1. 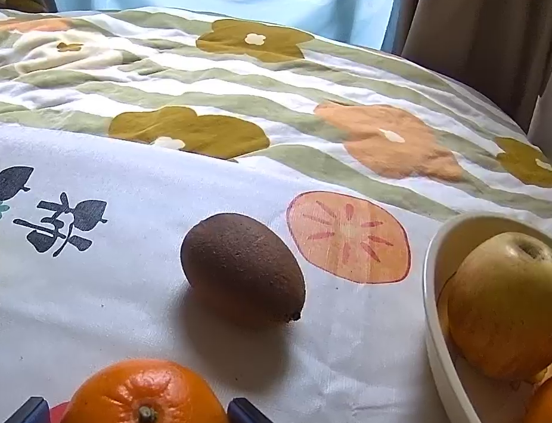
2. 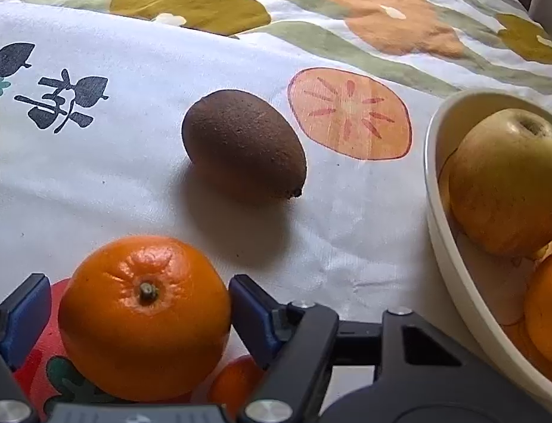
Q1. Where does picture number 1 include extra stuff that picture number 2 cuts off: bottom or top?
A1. top

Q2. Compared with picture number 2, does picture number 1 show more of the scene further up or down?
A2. up

